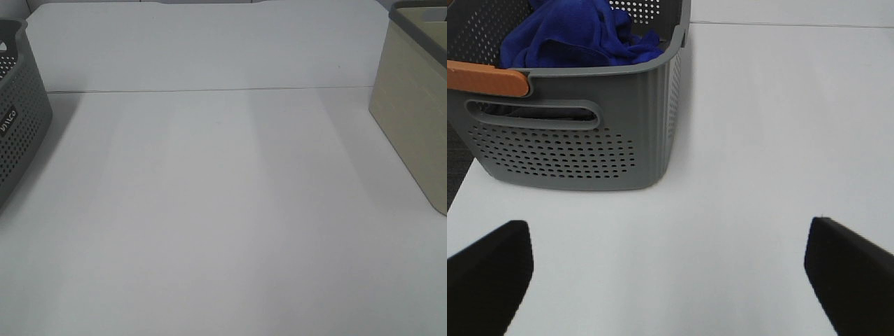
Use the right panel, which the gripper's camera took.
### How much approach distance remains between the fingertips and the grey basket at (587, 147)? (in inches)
About 9.1 inches, forward only.

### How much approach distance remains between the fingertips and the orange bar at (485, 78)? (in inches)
About 7.0 inches, forward only.

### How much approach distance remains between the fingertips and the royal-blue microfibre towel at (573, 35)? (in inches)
About 16.2 inches, forward only.

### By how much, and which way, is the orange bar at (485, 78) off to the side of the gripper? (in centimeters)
For the orange bar at (485, 78): 14.2 centimeters to the left.

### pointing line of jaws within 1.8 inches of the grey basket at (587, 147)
nope

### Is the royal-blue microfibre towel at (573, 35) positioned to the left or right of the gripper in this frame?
Confirmed: left.

